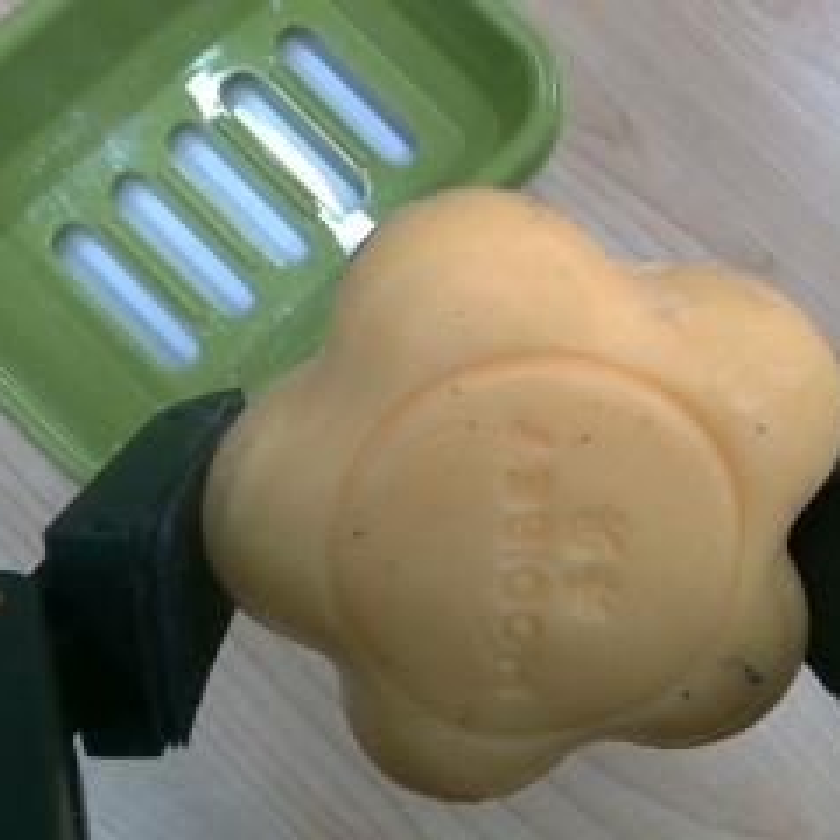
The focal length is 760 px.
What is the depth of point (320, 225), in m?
0.176
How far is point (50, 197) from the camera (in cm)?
16.6
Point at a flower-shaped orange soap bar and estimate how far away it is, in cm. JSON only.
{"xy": [509, 488], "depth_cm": 6.3}
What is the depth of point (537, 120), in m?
0.156
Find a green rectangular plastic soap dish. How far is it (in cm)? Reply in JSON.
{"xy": [120, 194], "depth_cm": 17.1}
